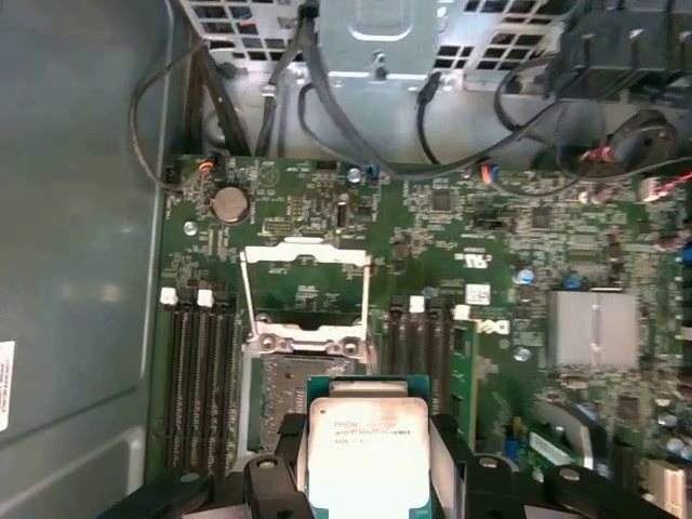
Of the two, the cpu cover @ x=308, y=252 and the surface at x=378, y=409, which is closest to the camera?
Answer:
the surface at x=378, y=409
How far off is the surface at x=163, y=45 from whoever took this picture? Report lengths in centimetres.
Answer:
25 cm
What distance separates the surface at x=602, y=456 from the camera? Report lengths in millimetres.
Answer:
174 mm
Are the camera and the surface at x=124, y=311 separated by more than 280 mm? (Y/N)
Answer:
N
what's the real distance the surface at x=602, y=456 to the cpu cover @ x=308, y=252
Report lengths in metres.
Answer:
0.17 m
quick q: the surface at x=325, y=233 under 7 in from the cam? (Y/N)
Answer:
N
